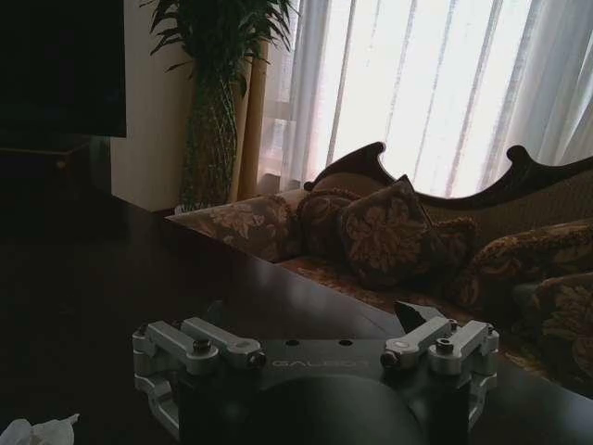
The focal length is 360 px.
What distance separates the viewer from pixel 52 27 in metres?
1.873

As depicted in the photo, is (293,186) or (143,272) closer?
(143,272)

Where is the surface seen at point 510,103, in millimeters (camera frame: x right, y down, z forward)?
(1098, -613, 1804)

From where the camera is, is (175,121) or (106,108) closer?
(106,108)

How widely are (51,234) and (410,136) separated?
197.7 centimetres

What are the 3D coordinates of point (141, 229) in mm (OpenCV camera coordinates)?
(-240, 7, 575)

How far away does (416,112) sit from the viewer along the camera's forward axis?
2.067m

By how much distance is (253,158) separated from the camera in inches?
105.78

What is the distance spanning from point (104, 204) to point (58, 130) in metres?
1.755

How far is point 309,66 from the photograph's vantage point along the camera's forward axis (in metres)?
2.387

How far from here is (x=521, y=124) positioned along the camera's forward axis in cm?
180.0

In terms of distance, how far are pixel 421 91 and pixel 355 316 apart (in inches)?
76.47

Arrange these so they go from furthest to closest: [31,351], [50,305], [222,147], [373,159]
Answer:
1. [222,147]
2. [373,159]
3. [50,305]
4. [31,351]

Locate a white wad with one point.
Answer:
[36,431]

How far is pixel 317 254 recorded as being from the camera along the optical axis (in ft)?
5.045

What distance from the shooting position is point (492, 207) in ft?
4.597

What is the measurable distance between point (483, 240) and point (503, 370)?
3.551 feet

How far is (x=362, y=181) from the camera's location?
1.657m
